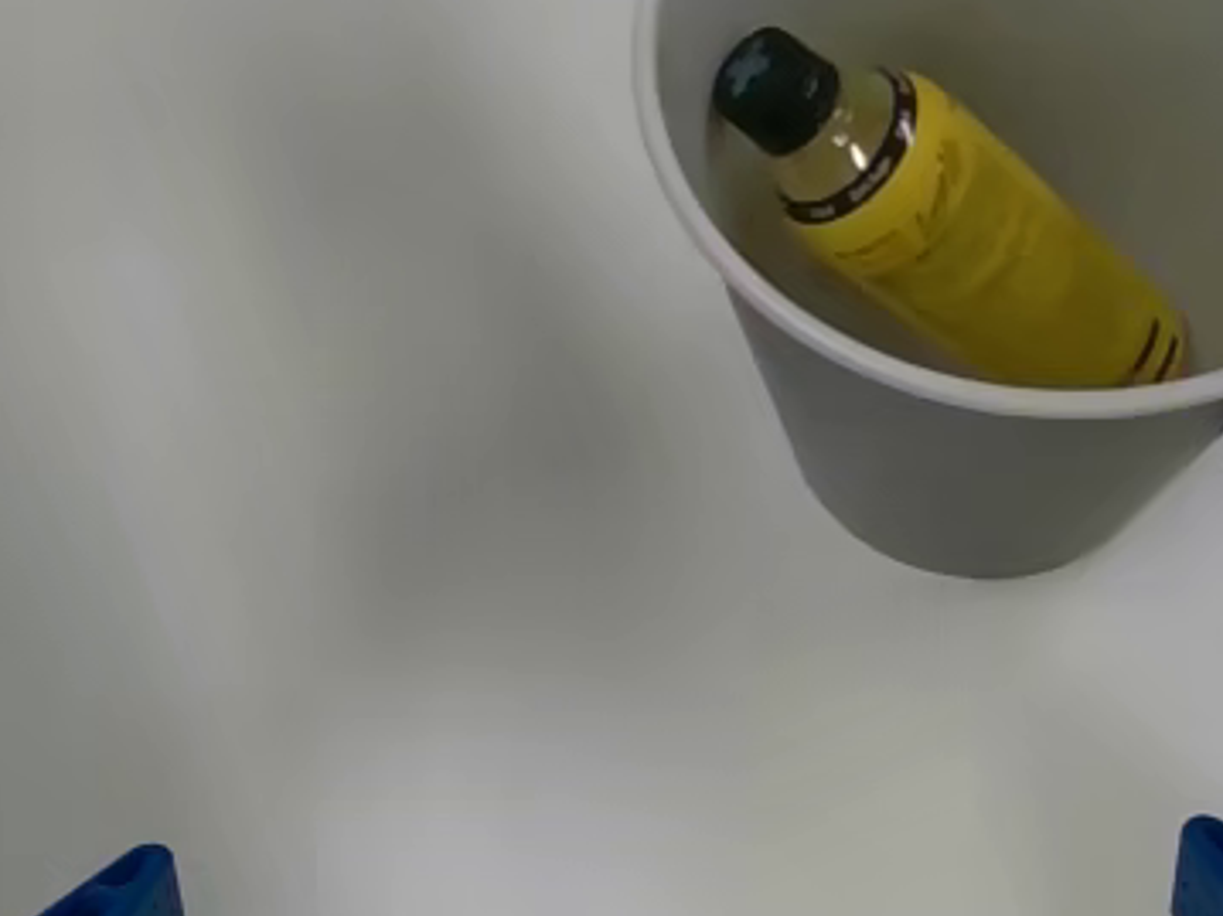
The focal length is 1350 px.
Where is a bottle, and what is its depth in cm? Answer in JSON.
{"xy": [901, 188], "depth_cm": 41.8}
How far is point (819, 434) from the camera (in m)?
0.414
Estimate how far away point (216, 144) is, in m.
0.633
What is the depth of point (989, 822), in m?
0.487
